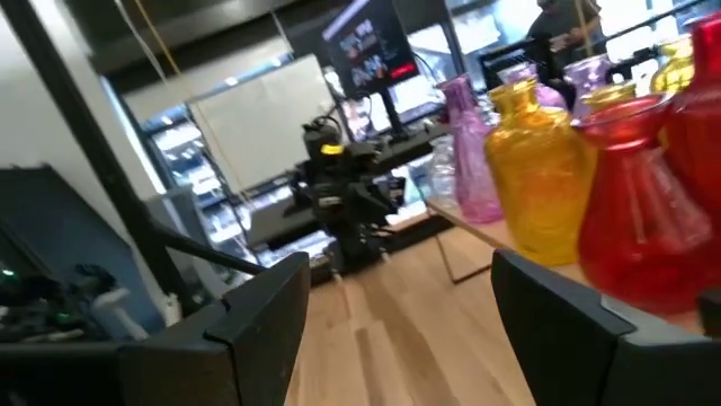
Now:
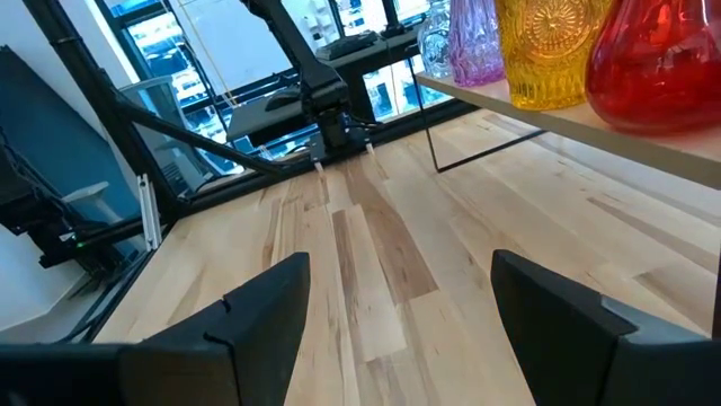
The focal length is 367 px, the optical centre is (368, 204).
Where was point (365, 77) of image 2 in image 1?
[375, 181]
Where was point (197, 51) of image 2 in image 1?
[216, 155]
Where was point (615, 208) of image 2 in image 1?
hidden
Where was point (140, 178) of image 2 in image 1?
[167, 297]
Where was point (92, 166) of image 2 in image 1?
[111, 269]
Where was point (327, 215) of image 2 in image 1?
[350, 333]
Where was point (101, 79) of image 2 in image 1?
[141, 210]
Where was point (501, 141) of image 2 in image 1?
hidden
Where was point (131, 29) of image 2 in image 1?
[156, 140]
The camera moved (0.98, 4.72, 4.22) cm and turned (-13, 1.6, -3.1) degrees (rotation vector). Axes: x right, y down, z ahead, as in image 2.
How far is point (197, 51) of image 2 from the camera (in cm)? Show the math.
In image 1: (216, 155)
Lens distortion: small
With the camera's turn undone = (216, 155) rotated by (13, -1.6, 3.1) degrees = (199, 55)
Disparity in y = 55 - 51 = 4 px, too small to triangulate
Depth by eye: about 310.0 cm
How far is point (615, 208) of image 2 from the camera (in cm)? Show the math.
In image 1: hidden, so can't triangulate
Depth by eye: about 35.2 cm
